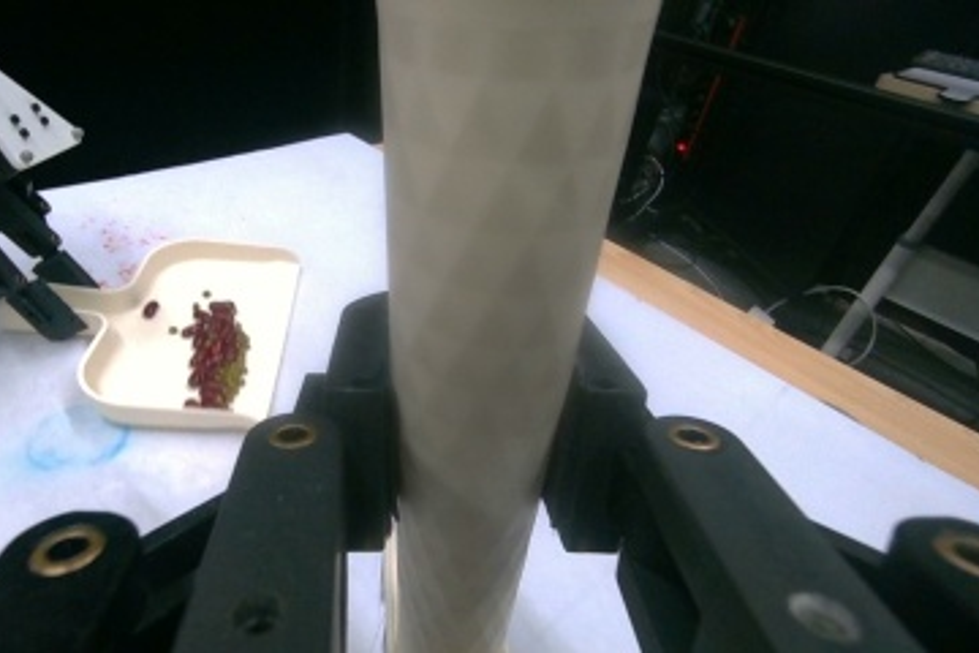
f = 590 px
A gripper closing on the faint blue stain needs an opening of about 1.9 inches.
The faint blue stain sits 11.9 inches from the camera.
